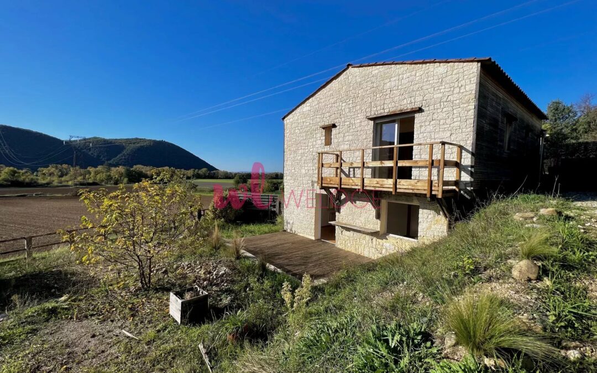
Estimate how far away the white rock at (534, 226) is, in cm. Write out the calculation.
Endpoints: (524, 225), (542, 226)
Physical span: about 33.8 cm
Span in the image = sqrt((542 - 524)^2 + (226 - 225)^2) = 18 px
Focal length: about 230 px
Depth = focal length * physical span / span in the image = 230 * 33.8 / 18 = 431.9 cm
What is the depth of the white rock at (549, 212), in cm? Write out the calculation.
Endpoints: (539, 211), (558, 211)
Physical span: about 38.5 cm
Span in the image = 558 - 539 = 19 px
Depth = focal length * physical span / span in the image = 230 * 38.5 / 19 = 466.1 cm
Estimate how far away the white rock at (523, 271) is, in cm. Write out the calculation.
Endpoints: (511, 270), (539, 270)
Physical span: about 36.6 cm
Span in the image = 539 - 511 = 28 px
Depth = focal length * physical span / span in the image = 230 * 36.6 / 28 = 300.6 cm
